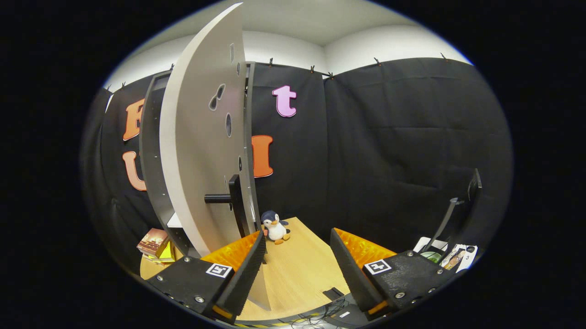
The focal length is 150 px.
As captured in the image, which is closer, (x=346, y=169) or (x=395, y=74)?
(x=395, y=74)

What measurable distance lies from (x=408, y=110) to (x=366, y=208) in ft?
2.74

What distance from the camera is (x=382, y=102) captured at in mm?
789

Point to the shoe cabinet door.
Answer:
(197, 151)

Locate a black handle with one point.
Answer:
(226, 197)

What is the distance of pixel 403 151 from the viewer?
29.48 inches

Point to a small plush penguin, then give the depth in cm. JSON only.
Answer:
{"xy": [275, 226], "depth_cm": 78.7}

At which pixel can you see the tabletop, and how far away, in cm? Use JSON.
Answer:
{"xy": [297, 270], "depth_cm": 52.6}

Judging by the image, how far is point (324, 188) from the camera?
1251 millimetres

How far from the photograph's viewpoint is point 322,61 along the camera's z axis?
1342 millimetres

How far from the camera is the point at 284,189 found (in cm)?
112.0

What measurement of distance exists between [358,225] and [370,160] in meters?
0.60

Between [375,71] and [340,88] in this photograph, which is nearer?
[375,71]

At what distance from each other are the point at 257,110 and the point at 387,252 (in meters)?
1.07

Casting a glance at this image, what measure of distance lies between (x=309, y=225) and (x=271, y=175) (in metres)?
0.64

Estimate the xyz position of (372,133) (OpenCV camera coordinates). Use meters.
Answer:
(0.510, -0.286, 0.900)

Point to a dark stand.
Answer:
(446,217)

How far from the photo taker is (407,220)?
73.8 centimetres

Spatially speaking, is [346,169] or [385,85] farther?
[346,169]

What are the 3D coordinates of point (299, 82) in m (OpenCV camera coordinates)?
(0.017, -0.802, 1.001)

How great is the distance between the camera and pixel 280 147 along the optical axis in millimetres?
1048

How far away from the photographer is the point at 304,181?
116.7 cm
